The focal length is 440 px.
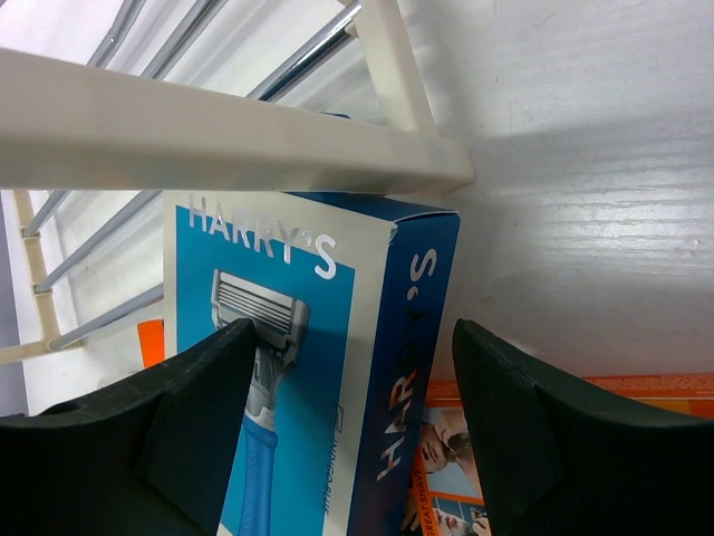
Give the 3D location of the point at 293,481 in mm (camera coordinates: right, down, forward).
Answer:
(-20, 72, 147)

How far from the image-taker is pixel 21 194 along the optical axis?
1.436 feet

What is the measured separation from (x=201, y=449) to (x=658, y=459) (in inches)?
3.49

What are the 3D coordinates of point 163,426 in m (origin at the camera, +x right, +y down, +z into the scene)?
(-0.036, 0.030, 0.082)

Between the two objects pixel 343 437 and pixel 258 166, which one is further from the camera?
pixel 343 437

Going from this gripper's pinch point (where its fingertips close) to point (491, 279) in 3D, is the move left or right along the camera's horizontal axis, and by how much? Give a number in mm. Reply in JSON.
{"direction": "right", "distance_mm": 52}

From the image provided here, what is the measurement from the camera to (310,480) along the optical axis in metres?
0.141

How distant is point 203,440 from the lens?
10.2 centimetres

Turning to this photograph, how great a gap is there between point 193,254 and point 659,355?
0.157m

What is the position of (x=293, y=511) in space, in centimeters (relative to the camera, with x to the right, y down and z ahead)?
(-2.1, 8.4, 15.0)

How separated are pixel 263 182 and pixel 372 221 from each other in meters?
0.028

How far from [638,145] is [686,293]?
0.044m

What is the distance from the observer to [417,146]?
0.130 m

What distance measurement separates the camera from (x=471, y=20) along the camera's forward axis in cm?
15.1

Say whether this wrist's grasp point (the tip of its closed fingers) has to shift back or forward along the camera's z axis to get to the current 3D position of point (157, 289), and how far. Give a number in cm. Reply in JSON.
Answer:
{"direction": "forward", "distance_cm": 12.2}

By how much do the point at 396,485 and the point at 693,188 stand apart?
0.127m

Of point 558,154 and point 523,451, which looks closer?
point 523,451

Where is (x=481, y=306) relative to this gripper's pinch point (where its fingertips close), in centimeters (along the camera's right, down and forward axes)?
(4.9, -0.4, 1.2)

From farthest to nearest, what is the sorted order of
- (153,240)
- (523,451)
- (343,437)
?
(153,240), (343,437), (523,451)

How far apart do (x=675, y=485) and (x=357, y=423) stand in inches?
3.32

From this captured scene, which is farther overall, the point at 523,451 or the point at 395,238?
the point at 395,238

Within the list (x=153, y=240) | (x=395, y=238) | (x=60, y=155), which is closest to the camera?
(x=60, y=155)

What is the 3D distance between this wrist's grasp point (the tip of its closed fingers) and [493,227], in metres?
0.061

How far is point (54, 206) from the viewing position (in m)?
0.391

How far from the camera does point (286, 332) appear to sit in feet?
0.450

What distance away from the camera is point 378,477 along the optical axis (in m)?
0.137

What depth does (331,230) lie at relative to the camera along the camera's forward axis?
117mm
